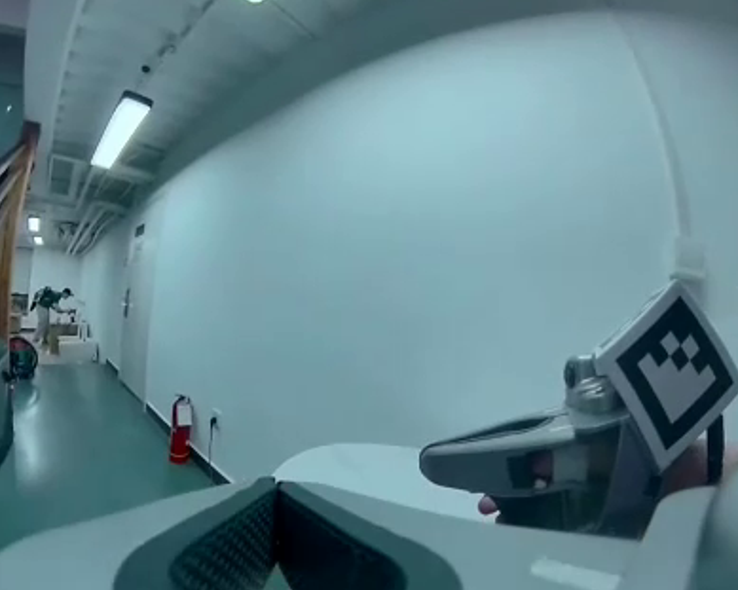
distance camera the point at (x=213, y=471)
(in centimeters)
135.1 cm
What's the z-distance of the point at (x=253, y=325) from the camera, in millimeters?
1337 mm
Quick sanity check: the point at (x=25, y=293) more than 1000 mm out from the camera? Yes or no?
yes
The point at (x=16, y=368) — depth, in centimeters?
156.3 cm
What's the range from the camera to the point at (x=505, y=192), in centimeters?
86.7 cm
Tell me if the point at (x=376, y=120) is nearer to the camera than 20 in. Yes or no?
no
